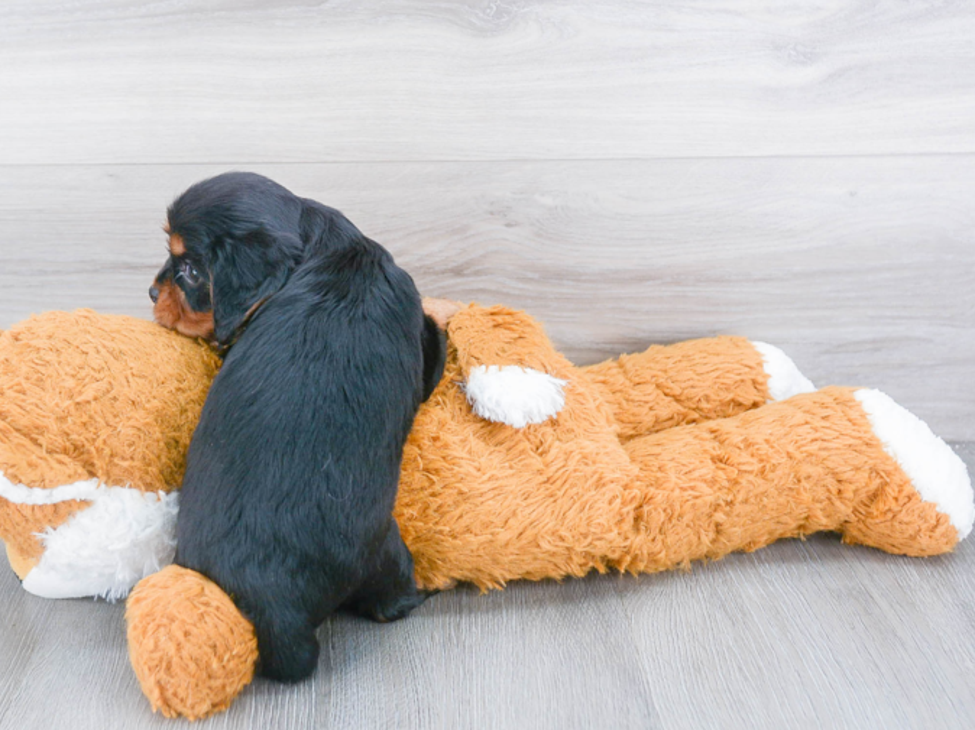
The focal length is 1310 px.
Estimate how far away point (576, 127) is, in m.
0.860
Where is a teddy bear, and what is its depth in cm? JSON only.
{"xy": [462, 467], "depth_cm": 74.7}
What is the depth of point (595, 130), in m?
0.860
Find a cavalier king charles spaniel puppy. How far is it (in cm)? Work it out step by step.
Position in the image: (297, 411)
Edges: (271, 181), (314, 667)
Size in pixels = √((314 − 271)² + (667 − 181)²) = 488 px
Real size ≈ 25.3 cm
Distance from the camera = focal length × real size / size in pixels = 1310 × 25.3 / 488 = 67.9 cm
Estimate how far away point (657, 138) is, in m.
0.860
